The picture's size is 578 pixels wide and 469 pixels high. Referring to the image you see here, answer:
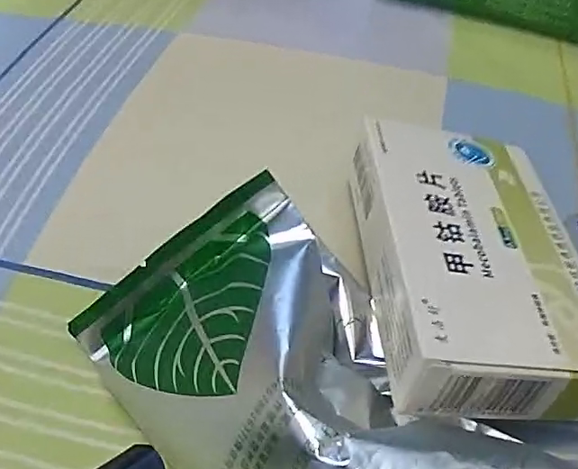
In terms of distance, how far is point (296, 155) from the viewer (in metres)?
0.287

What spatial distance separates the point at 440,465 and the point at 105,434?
0.333 ft

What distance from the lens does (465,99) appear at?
1.089ft

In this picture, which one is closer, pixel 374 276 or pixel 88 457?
pixel 88 457

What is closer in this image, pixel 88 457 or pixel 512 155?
pixel 88 457

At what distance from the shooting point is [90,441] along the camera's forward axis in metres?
0.188

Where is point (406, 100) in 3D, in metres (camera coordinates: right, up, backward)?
(0.057, 0.067, -0.324)

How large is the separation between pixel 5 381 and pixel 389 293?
4.90 inches

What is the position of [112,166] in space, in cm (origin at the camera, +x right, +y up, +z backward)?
(-7.3, 2.9, -27.2)

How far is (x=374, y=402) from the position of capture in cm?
16.3

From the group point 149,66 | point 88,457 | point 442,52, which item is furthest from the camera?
point 442,52

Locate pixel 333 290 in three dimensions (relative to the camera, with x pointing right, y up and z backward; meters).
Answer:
(0.013, -0.016, -0.194)

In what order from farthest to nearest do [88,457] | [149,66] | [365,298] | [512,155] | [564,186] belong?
[149,66]
[564,186]
[512,155]
[365,298]
[88,457]

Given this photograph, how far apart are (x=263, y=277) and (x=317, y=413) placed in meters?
0.048

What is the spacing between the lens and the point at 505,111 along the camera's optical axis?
0.329 meters

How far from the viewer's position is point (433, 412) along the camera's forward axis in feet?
0.566

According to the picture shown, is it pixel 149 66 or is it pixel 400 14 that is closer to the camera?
pixel 149 66

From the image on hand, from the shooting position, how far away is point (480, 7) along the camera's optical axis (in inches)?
15.31

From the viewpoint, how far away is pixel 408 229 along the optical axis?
20.4 centimetres

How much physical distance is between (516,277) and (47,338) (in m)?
0.153

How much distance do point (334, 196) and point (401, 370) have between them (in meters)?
0.109

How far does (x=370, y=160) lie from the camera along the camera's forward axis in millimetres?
236

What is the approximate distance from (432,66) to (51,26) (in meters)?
0.211
